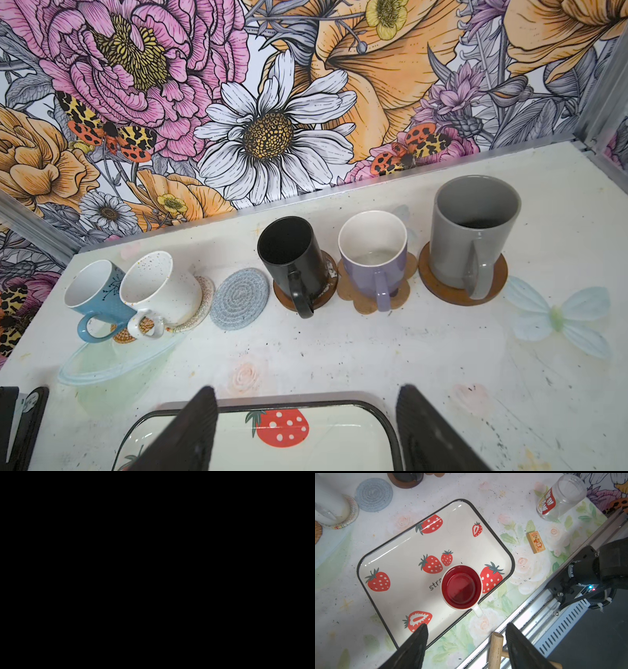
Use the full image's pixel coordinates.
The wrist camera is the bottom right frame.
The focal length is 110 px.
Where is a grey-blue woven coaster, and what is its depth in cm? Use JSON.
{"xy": [373, 494], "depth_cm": 33.1}
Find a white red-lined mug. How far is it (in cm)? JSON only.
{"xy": [461, 587], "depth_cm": 28.8}
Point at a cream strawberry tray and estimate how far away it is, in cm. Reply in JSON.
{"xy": [396, 567], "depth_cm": 29.4}
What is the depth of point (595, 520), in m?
0.37
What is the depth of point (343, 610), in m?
0.27
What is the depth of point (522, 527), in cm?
35.0
